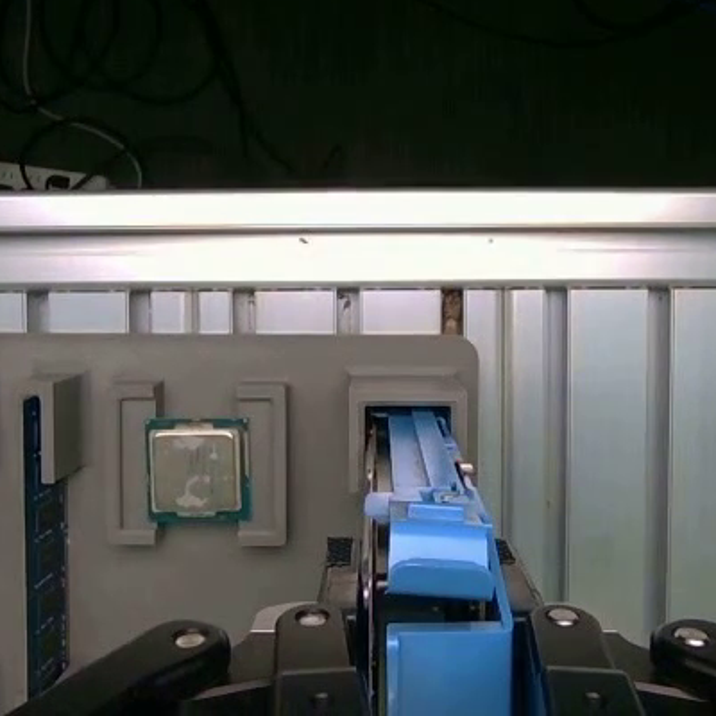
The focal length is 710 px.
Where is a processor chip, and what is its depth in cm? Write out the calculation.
Location: (196, 457)
Edges: (147, 470), (246, 470)
Size in pixels = 246 - 147 = 99 px
True size ≈ 3.5 cm
Distance = focal length · true size / size in pixels = 710 · 3.5 / 99 = 25.1 cm
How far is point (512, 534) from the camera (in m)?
0.273
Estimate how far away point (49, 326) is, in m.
0.269
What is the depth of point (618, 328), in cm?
27.2
